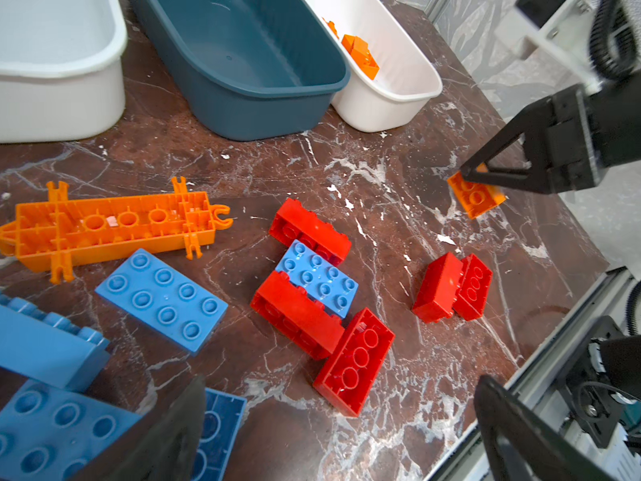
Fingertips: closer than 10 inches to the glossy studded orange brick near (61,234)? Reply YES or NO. YES
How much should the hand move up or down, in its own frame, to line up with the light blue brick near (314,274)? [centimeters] The TCP, moving up or down in gripper coordinates to center on the light blue brick near (314,274), needs to go 2.9 centimeters down.
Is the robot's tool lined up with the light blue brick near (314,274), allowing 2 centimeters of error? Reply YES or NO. NO
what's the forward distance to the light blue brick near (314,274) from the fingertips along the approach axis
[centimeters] The forward offset of the light blue brick near (314,274) from the gripper's fingertips along the approach axis is 11.4 centimeters.
